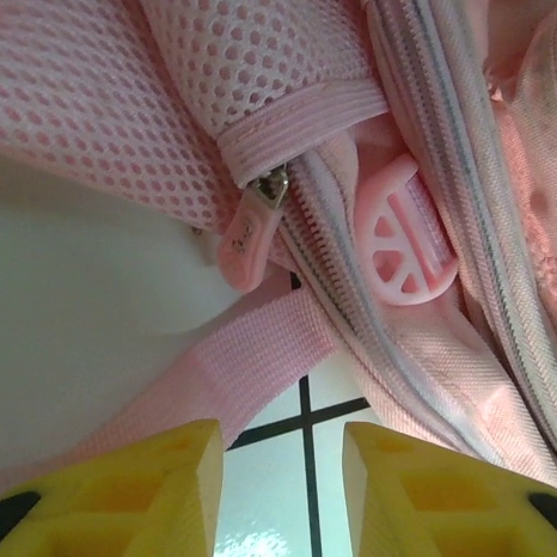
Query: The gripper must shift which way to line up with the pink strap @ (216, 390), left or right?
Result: Hmm, left.
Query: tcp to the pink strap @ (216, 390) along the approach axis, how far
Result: Looks like 24 millimeters.
